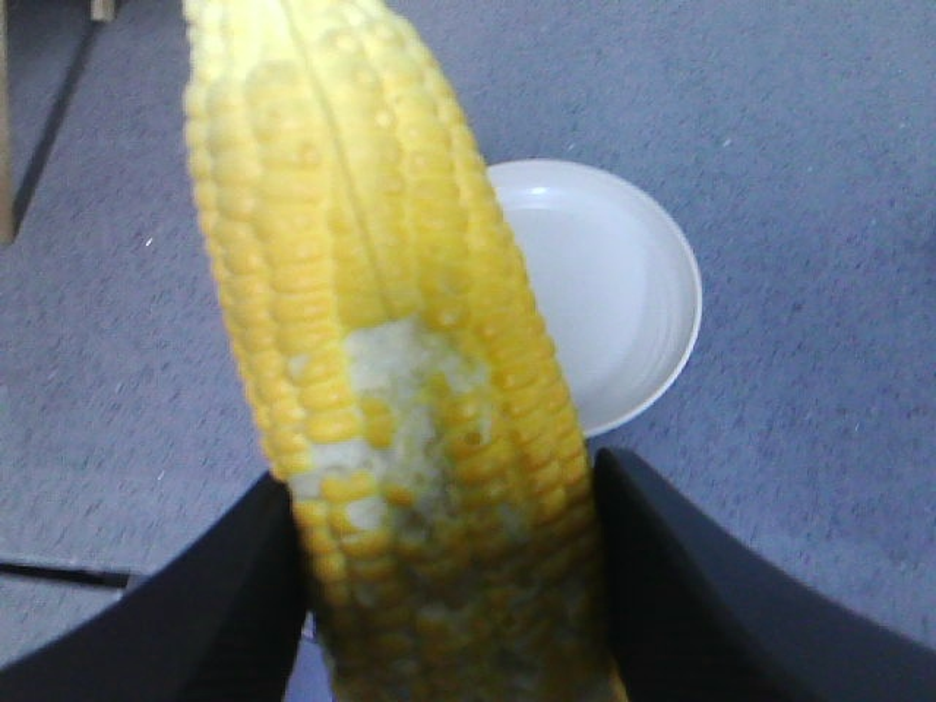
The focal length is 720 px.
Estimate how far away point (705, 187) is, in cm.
49.8
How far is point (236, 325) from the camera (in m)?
0.10
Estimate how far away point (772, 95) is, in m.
0.53
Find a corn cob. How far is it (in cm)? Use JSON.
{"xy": [382, 337], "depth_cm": 9.3}
